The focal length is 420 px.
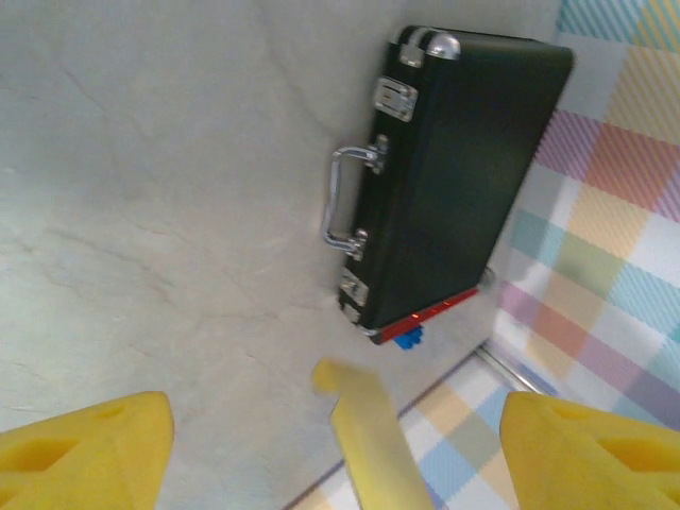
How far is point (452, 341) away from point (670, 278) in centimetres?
36.8

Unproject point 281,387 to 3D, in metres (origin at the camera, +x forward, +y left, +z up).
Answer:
(0.526, 0.067, -0.165)

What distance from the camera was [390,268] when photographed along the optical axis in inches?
16.06

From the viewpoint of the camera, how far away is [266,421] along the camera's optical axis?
1.803 feet

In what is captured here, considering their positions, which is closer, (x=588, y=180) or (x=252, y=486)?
(x=588, y=180)

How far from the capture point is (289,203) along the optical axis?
14.67 inches

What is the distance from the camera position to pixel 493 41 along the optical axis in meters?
0.332

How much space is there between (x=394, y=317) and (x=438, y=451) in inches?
20.75

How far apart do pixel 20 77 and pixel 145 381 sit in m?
0.269

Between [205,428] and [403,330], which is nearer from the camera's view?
[205,428]

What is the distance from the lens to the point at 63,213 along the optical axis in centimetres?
26.4

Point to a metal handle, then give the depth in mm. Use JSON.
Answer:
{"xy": [334, 196], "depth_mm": 386}

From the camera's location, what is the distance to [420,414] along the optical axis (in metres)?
0.904

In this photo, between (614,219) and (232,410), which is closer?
(232,410)

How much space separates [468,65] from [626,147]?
11.36 inches

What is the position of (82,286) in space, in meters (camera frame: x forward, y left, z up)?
(0.298, 0.181, -0.022)

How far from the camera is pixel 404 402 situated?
82.4cm

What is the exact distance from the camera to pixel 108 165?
0.265m
